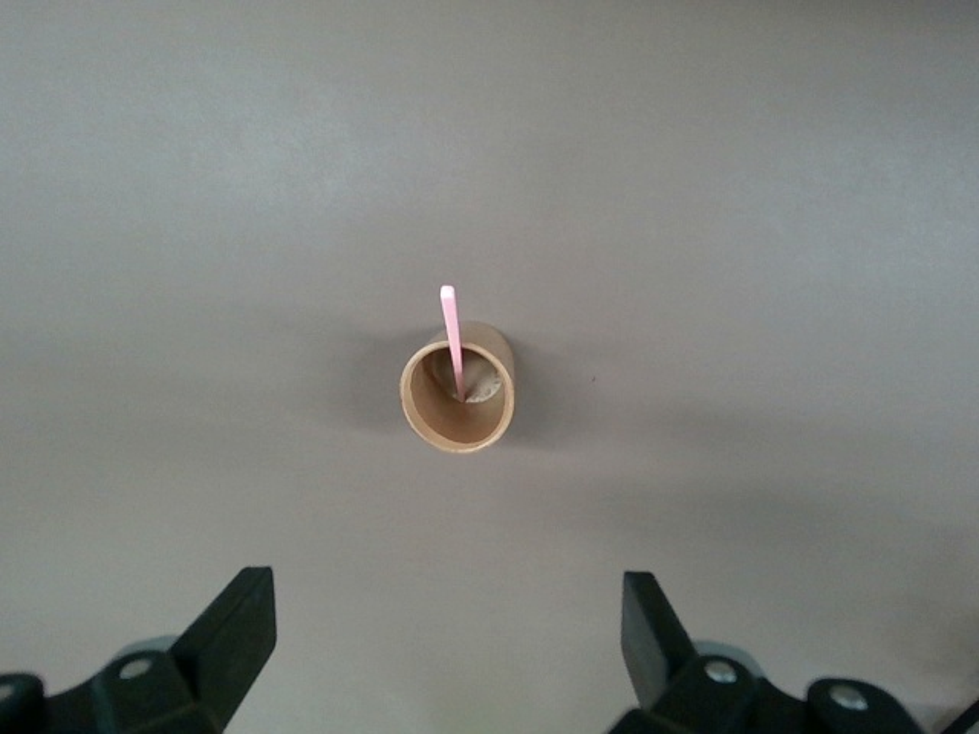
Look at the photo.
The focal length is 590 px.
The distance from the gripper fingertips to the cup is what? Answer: That's about 30.6 cm.
